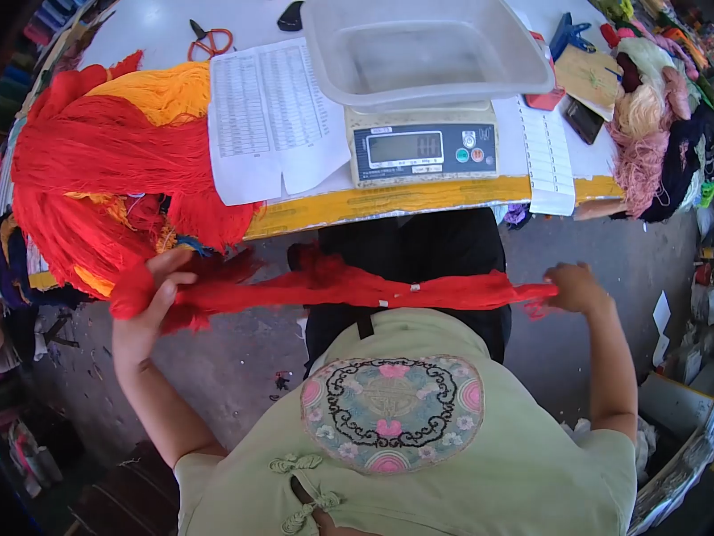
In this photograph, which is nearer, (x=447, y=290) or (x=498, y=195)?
(x=498, y=195)

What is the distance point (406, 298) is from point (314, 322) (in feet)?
0.551

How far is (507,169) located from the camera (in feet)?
1.141

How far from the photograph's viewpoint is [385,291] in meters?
0.468

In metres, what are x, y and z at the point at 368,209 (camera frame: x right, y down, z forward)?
(0.015, -0.078, 0.361)

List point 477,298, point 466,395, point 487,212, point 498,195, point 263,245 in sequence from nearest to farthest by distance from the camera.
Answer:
point 466,395 → point 498,195 → point 477,298 → point 487,212 → point 263,245

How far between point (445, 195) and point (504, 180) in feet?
0.332

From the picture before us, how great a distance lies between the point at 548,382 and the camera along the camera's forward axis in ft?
3.173

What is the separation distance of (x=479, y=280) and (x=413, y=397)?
1.078ft

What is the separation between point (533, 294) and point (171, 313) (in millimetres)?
672

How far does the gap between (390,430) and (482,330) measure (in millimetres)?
322

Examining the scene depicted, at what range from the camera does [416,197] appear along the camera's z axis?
0.360 metres

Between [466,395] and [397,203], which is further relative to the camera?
[397,203]

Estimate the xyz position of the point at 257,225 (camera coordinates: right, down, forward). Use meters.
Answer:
(-0.141, -0.059, 0.368)

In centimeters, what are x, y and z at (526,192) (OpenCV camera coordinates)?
(25.6, -11.3, 35.0)

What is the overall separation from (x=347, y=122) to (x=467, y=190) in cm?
18.9

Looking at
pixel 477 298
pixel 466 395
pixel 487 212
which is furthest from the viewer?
pixel 487 212

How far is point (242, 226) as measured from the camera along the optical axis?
364 millimetres

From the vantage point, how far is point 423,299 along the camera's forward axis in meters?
0.463

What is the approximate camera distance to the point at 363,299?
455mm

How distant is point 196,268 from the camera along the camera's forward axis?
463 mm

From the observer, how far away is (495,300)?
46.0 cm
